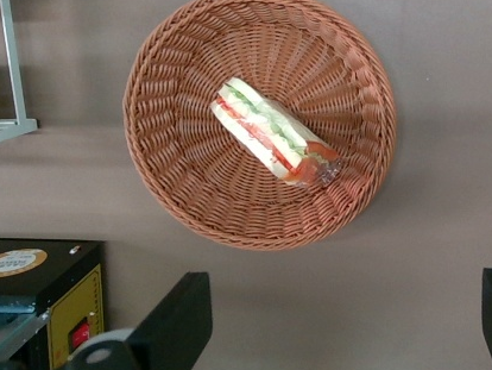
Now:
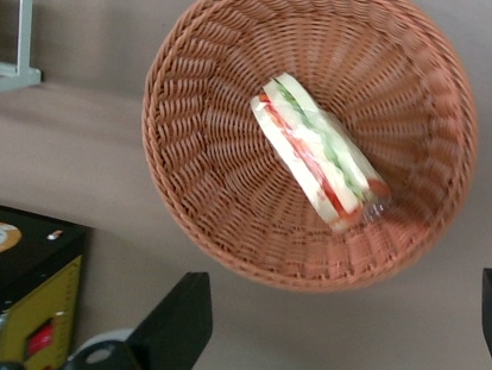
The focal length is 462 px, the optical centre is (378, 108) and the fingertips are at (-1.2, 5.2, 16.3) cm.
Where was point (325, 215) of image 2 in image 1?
[278, 173]
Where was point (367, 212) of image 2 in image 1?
[326, 177]
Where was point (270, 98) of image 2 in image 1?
[224, 99]
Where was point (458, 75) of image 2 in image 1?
[366, 49]
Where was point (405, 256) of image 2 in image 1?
[358, 201]
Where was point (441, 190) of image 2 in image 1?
[376, 144]
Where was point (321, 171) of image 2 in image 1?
[270, 142]
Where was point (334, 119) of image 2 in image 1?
[279, 105]
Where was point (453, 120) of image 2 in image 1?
[372, 86]
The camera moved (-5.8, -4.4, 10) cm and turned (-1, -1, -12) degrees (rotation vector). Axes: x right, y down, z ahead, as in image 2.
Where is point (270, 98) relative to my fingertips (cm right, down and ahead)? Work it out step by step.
Match in image 1: (224, 99)
Lens distortion: small
Corrected for the turn = (224, 99) rotated by (1, 1, 12) degrees = (239, 60)
Parallax in y = 60 - 98 = -38 px
Pixels from centre = 60 - 108 = -48 px
Depth = (focal length * move down - pixels from centre * move ahead) / parallax = (462 * (-4.4) - (-48) * 10) / (-38) = (-2032.8 - (-480)) / (-38) = -1552.8 / (-38) = 40.9 cm
Right of the camera = (x - centre x) * depth / focal length = (270 - 378) * 40.9 / 462 = -9.6 cm
Down from the camera = (y - centre y) * depth / focal length = (98 - 108) * 40.9 / 462 = -0.9 cm
Offset = (right, down, depth) - fingertips = (-9.6, -0.9, 40.9) - (-1.2, 5.2, 16.3) = (-8.4, -6.1, 24.6) cm
Between the fingers? no
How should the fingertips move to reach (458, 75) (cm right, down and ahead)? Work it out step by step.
Match in image 1: (366, 49)
Lens distortion: small
Corrected for the turn = (366, 49) rotated by (1, 1, 12) degrees = (387, 40)
Parallax in x = 387 - 458 = -71 px
Pixels from centre = 387 - 378 = 9 px
Depth = (focal length * move right - pixels from centre * move ahead) / parallax = (462 * (-5.8) - 9 * 10) / (-71) = (-2679.6 - 90) / (-71) = -2769.6 / (-71) = 39.0 cm
Right of the camera = (x - centre x) * depth / focal length = (458 - 378) * 39.0 / 462 = 6.8 cm
Down from the camera = (y - centre y) * depth / focal length = (75 - 108) * 39.0 / 462 = -2.8 cm
Offset = (right, down, depth) - fingertips = (6.8, -2.8, 39.0) - (-1.2, 5.2, 16.3) = (8.0, -8.0, 22.7) cm
Between the fingers? no
